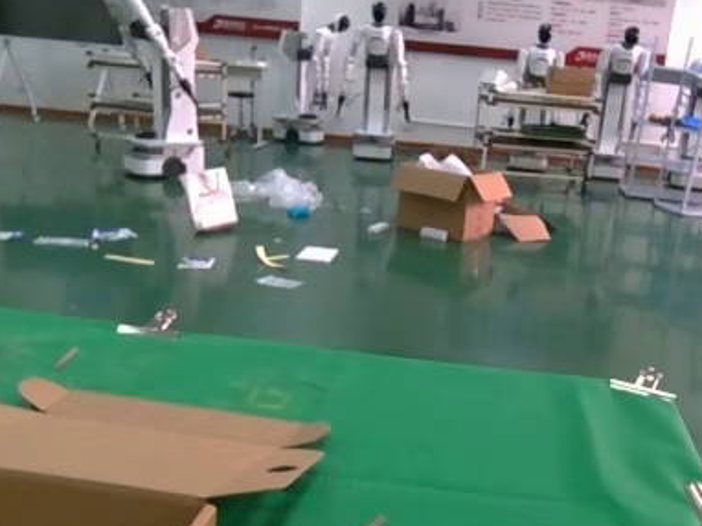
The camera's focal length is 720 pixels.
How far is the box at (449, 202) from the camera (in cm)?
465.1
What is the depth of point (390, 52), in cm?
698.8
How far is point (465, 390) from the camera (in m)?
0.803
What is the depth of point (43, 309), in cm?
304.8
